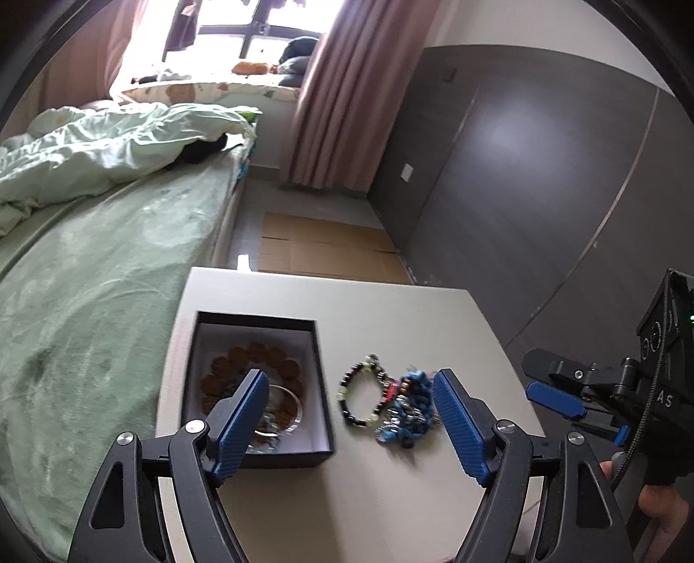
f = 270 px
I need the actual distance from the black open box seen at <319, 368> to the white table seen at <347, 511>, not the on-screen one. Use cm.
About 12.3 cm apart.
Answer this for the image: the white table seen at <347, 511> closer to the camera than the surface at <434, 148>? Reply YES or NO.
YES
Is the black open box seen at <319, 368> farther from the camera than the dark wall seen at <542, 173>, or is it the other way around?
the dark wall
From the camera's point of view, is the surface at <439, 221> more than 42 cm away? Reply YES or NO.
YES
